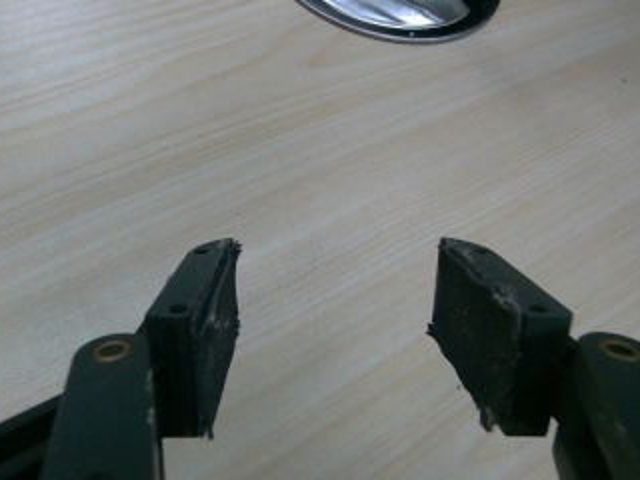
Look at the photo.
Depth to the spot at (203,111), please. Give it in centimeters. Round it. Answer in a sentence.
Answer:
Looking through the camera, the spot at (203,111) is about 19 centimeters away.
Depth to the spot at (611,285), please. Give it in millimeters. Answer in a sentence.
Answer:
The range from the camera to the spot at (611,285) is 192 millimeters.
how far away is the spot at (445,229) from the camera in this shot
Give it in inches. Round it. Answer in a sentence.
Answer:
From where the picture was taken, the spot at (445,229) is about 7 inches away.
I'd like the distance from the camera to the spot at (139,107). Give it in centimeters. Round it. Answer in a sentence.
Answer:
The spot at (139,107) appears at a camera distance of 18 centimeters.
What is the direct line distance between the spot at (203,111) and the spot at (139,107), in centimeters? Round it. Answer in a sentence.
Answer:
Measured in 3D, the distance from the spot at (203,111) to the spot at (139,107) is 3 centimeters.
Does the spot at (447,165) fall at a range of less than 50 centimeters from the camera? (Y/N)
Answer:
Y
